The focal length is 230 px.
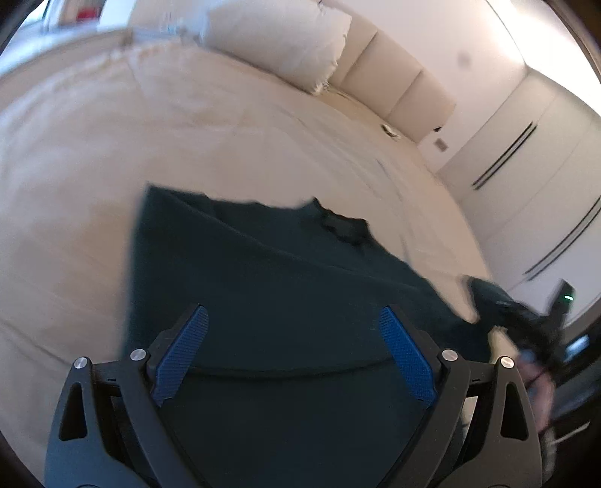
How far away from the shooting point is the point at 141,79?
1.195ft

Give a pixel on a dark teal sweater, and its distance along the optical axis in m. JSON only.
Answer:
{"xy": [271, 285], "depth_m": 0.261}

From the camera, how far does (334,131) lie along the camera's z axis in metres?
0.78

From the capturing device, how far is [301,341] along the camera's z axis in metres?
0.24

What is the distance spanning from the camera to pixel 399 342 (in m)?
0.08

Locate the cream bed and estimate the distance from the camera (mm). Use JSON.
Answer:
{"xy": [188, 143], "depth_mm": 331}

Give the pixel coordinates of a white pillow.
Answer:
(274, 41)

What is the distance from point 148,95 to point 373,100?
5.310 ft

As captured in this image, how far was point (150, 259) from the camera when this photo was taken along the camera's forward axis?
8.02 inches

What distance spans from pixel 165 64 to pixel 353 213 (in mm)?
702

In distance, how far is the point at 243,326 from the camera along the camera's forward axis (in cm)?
21.6

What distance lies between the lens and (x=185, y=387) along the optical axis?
0.508 ft

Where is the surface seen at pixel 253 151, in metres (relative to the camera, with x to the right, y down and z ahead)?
(-0.077, -0.176, 0.416)

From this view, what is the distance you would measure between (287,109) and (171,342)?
77.3 centimetres

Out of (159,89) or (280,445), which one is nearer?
(280,445)

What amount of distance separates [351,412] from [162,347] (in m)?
0.24

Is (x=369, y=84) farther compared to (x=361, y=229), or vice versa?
(x=369, y=84)

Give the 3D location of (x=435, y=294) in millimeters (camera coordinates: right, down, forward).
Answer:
(330, 117, 467)

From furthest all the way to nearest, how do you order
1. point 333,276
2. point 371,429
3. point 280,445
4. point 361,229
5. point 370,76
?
point 370,76
point 361,229
point 333,276
point 371,429
point 280,445

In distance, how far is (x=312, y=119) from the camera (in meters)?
0.74
